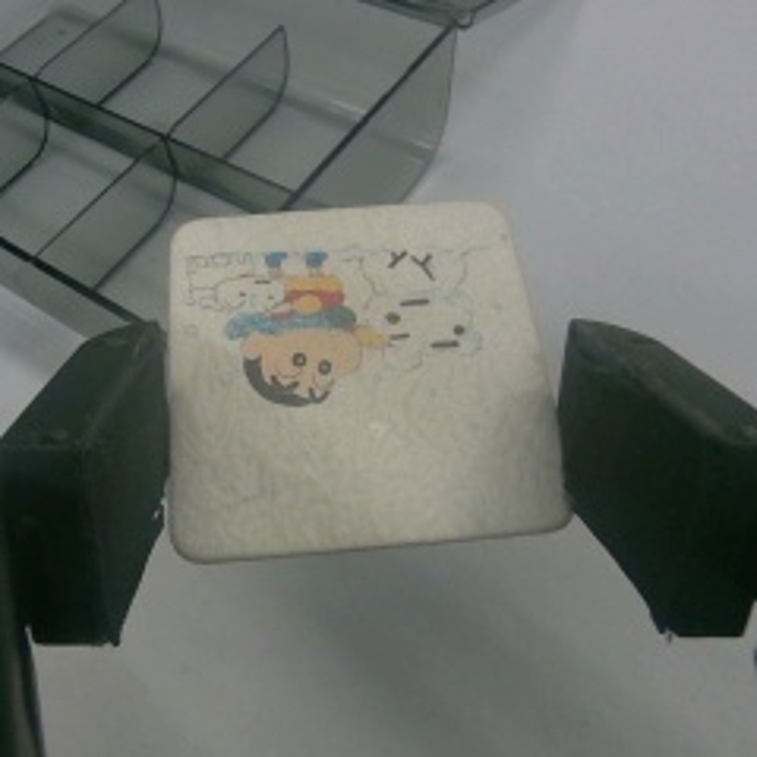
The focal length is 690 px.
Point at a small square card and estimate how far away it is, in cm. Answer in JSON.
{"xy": [357, 392], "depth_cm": 9.5}
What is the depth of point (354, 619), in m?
0.153
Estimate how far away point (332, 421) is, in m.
0.094
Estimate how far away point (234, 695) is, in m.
0.147
